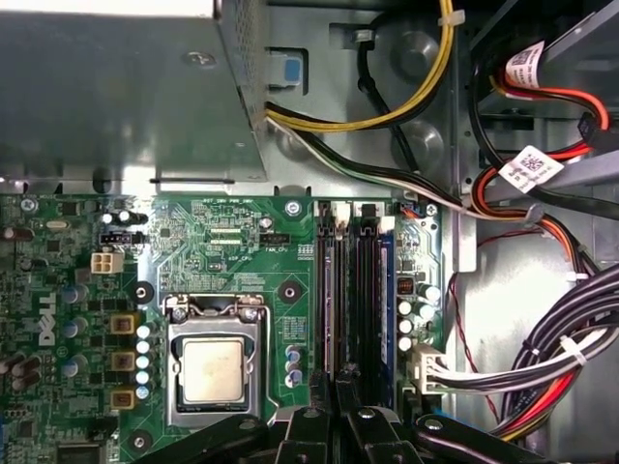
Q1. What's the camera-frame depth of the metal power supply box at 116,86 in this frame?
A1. 8.3 cm

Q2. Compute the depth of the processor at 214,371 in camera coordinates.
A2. 18.9 cm

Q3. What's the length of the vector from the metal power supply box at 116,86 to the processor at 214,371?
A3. 14.5 cm

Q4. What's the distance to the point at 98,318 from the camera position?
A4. 19.2 cm

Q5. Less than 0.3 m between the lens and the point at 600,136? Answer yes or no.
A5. yes

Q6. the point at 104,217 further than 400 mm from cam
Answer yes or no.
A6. no

